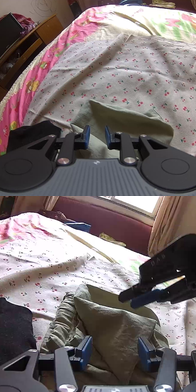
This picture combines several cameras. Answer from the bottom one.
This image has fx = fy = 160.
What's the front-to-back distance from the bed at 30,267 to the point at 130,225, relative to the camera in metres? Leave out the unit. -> 1.70
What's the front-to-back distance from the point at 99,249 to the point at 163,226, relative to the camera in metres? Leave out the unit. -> 1.17
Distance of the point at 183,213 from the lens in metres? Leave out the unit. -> 2.01
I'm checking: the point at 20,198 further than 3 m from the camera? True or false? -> false
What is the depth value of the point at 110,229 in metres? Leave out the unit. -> 2.07
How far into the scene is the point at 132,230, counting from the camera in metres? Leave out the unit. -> 2.07
